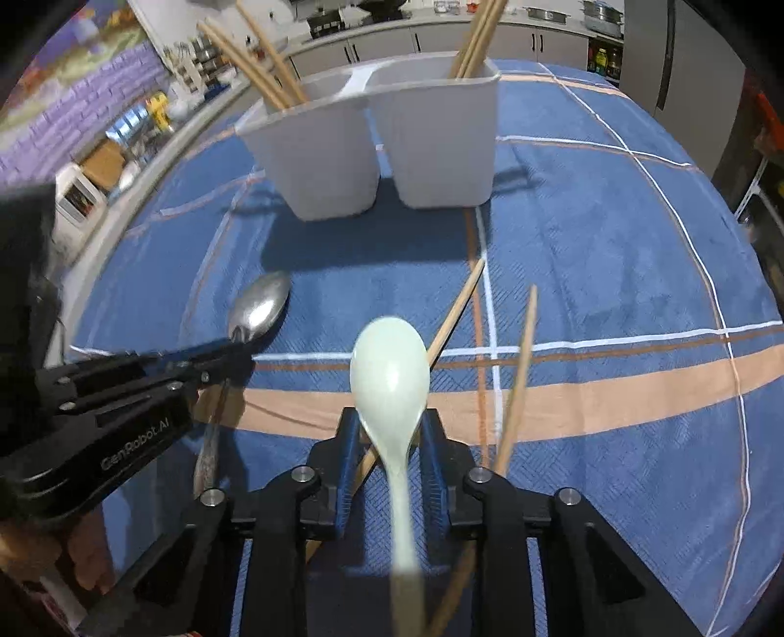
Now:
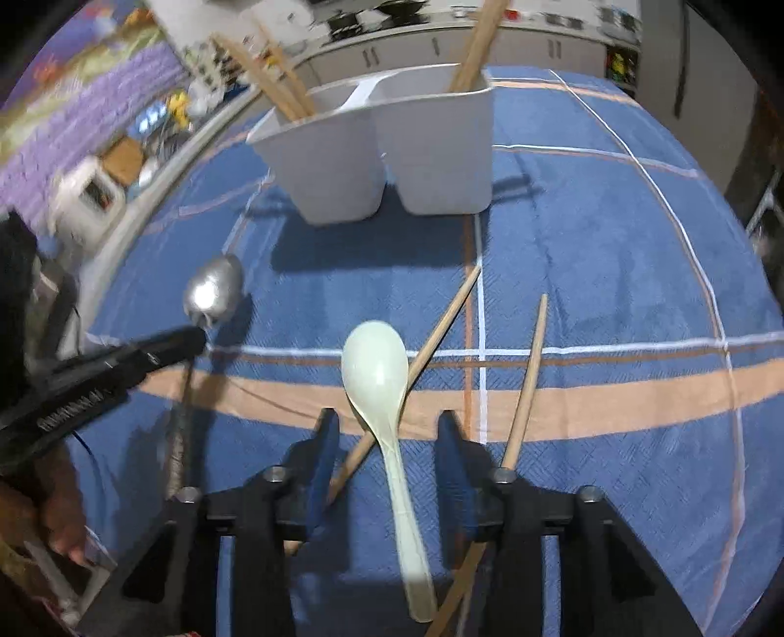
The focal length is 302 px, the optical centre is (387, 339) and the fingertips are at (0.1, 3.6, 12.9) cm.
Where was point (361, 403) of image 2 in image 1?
[372, 408]
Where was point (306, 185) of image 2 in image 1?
[300, 178]
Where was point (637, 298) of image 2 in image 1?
[643, 290]
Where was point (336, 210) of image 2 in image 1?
[331, 205]
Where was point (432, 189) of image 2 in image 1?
[433, 182]
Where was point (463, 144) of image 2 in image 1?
[468, 134]
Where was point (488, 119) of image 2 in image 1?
[494, 108]
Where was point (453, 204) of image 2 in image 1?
[455, 196]
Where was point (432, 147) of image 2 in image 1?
[435, 137]
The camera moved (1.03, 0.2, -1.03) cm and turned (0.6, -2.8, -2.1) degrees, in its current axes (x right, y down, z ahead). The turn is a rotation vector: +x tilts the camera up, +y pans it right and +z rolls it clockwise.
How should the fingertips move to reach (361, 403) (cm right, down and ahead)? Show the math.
Same point in image 1: (372, 408)
Lens distortion: small
With the camera's turn undone = (372, 408) rotated by (-0.6, 2.8, 2.1) degrees = (384, 411)
Shift in x = 384 - 361 = 23 px
Pixels from centre = 384 - 387 = -3 px
Depth = (focal length * move right - pixels from centre * move ahead) / shift = (302 * 1.03 - (-3) * (-1.03)) / 23 = (311.06 - 3.09) / 23 = 307.97 / 23 = 13.4 cm
Right of the camera = (x - centre x) * depth / focal length = (361 - 387) * 13.4 / 302 = -1.2 cm
Down from the camera = (y - centre y) * depth / focal length = (403 - 339) * 13.4 / 302 = 2.8 cm
From the fingertips = (right, down, depth) - fingertips = (-1.2, 2.8, 13.4) - (0.1, 3.6, 12.9) = (-1.3, -0.8, 0.5) cm
Between the fingers? maybe
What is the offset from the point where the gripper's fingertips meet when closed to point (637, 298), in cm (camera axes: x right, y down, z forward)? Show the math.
Same point in image 1: (643, 290)
Lens distortion: too large to triangulate
Estimated depth ≈ 13.4 cm
Right of the camera ≈ 15.1 cm
Down from the camera ≈ -2.4 cm
From the fingertips = (right, down, depth) - fingertips = (15.1, -2.4, 13.4) - (0.1, 3.6, 12.9) = (15.0, -6.0, 0.5) cm
Between the fingers? no
